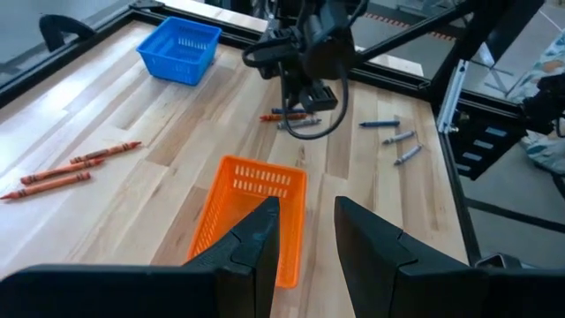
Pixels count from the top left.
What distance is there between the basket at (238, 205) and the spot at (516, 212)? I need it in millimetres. 1959 mm
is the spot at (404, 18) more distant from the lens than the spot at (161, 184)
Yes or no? Yes
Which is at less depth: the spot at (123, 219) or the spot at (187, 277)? The spot at (187, 277)
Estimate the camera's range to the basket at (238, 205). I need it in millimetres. 391 mm
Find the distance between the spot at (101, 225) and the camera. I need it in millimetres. 340 mm
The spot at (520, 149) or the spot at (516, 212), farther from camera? The spot at (520, 149)
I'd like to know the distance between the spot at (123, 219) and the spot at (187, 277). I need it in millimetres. 372 mm
